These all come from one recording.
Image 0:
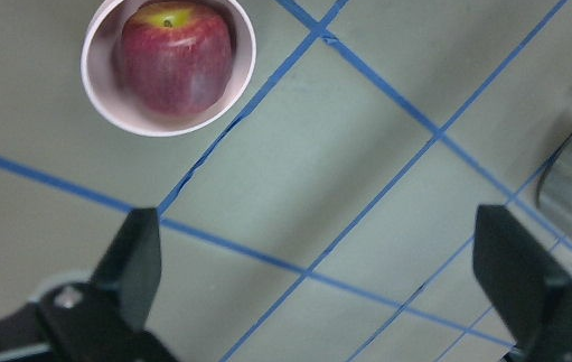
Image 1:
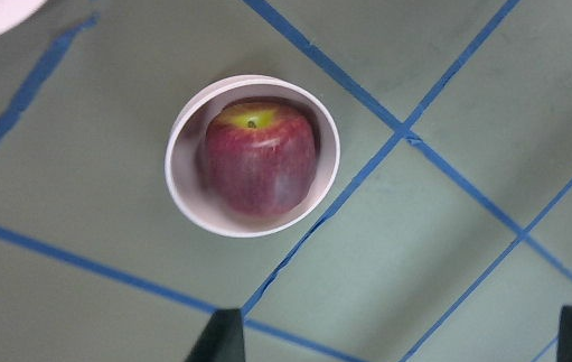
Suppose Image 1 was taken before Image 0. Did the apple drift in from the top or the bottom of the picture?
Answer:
the bottom
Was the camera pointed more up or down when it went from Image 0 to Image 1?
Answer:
up
